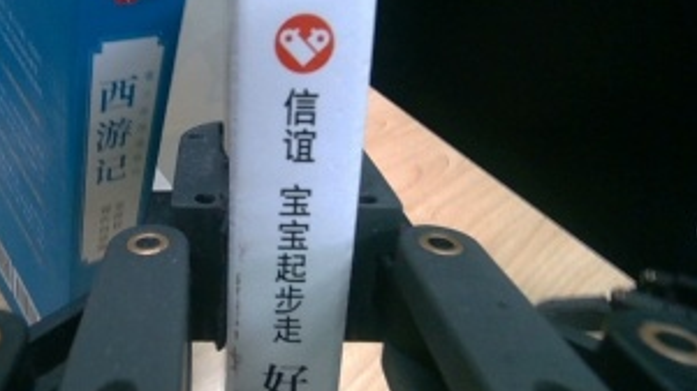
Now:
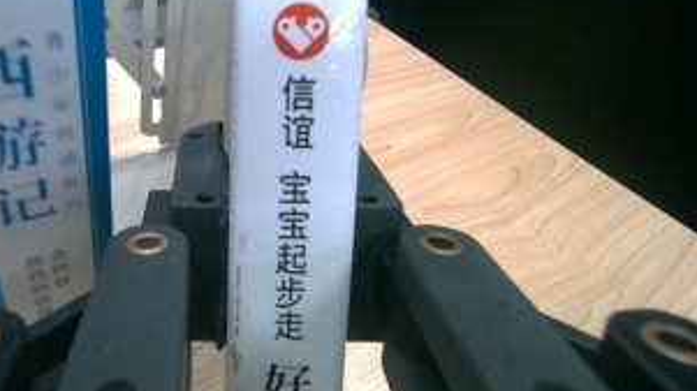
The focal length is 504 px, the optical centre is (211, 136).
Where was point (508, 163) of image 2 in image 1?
[412, 162]
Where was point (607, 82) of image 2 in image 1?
[498, 97]
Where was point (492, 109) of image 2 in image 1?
[401, 119]
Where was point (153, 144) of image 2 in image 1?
hidden
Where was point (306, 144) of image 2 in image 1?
moved
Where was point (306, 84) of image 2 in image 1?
moved
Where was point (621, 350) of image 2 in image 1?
on the gripper
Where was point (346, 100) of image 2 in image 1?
moved
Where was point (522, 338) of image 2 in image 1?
on the gripper
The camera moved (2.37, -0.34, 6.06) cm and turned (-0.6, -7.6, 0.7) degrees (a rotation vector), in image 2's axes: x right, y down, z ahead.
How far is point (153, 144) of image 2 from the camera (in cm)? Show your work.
In image 1: hidden, so can't triangulate
Depth by eye ≈ 34.3 cm
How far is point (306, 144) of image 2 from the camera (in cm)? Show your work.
In image 1: it moved, so can't triangulate
Depth by eye ≈ 7.0 cm
